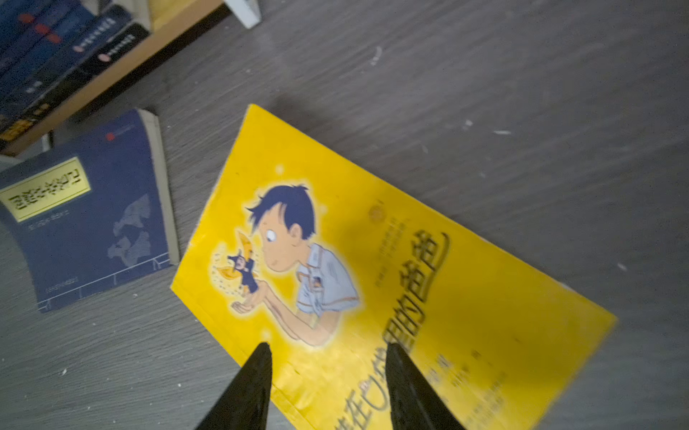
the flat bright yellow cartoon-cover paperback at (484, 316) along-axis distance ahead of gripper (inches) = 0.8
